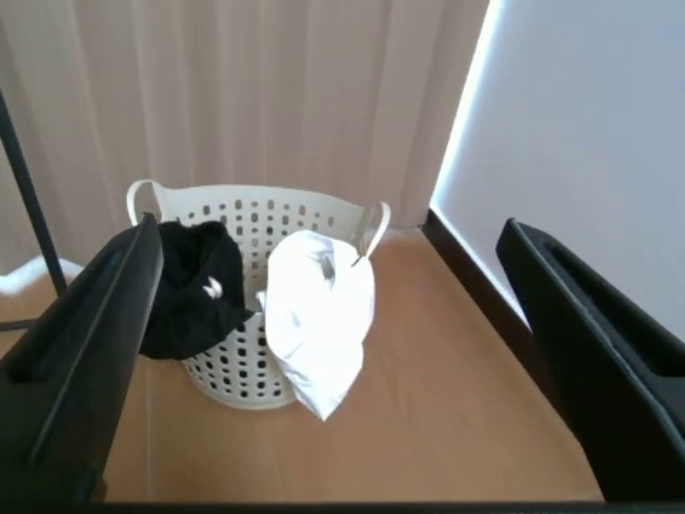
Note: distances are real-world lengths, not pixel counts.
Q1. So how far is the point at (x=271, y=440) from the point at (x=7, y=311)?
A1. 72.9 centimeters.

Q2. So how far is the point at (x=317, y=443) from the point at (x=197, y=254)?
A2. 44.4 centimeters.

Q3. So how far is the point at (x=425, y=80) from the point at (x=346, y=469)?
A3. 94.3 centimeters.

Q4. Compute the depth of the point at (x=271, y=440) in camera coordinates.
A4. 89.1 centimeters.

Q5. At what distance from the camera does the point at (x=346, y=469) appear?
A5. 87.3 centimeters.

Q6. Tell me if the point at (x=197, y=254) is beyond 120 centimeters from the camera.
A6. No.

